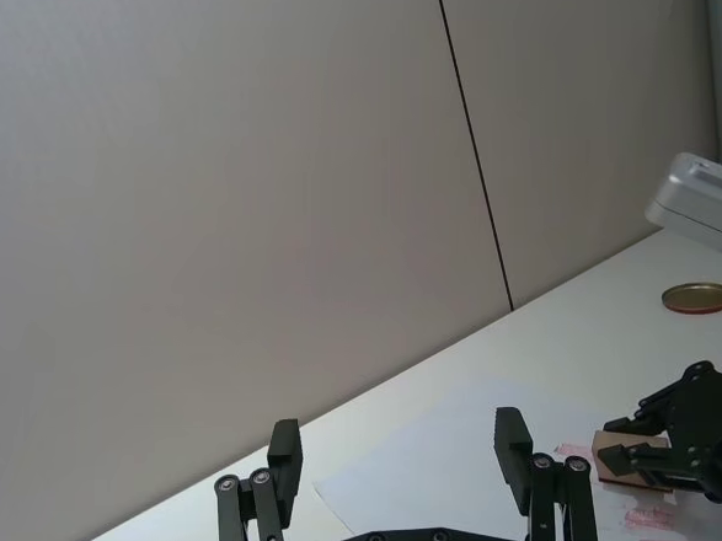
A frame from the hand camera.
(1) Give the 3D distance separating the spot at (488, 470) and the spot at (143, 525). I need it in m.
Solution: Around 0.30 meters
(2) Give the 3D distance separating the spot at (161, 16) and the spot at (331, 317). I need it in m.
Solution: Around 0.32 meters
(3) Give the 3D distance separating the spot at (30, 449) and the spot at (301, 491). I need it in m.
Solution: Around 0.23 meters
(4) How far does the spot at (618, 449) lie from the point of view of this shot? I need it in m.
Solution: Around 0.31 meters
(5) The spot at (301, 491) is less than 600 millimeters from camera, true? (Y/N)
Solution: Y
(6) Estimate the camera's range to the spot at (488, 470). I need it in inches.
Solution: Around 15 inches
